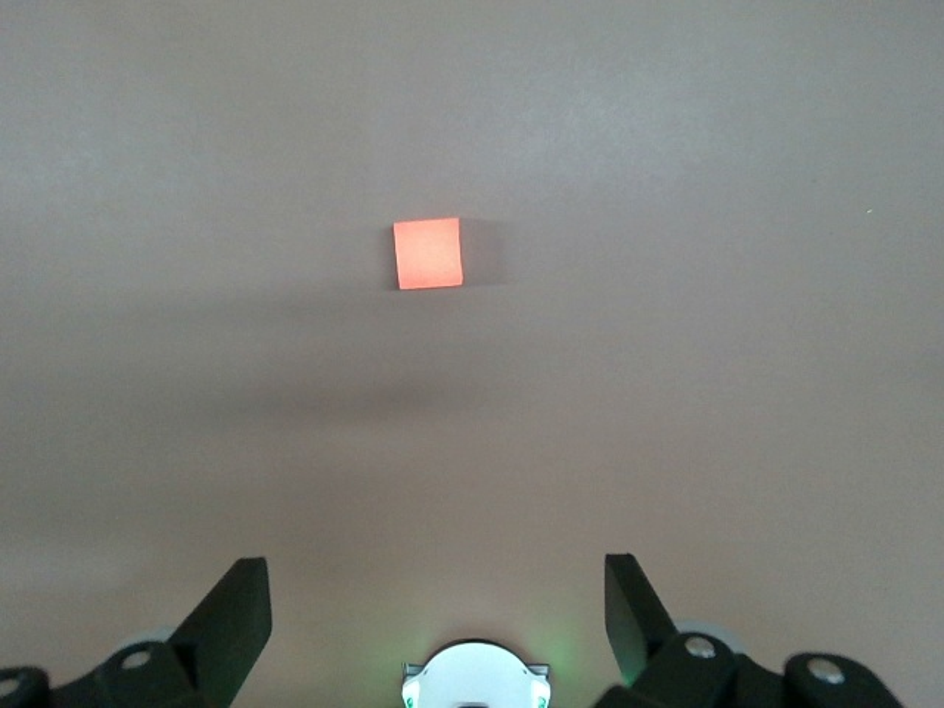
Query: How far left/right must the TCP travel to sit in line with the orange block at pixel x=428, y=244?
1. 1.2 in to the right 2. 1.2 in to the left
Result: 2.
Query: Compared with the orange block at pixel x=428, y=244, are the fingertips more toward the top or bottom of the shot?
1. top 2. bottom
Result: 2.
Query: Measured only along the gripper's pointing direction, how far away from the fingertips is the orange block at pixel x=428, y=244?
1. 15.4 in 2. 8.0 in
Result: 1.
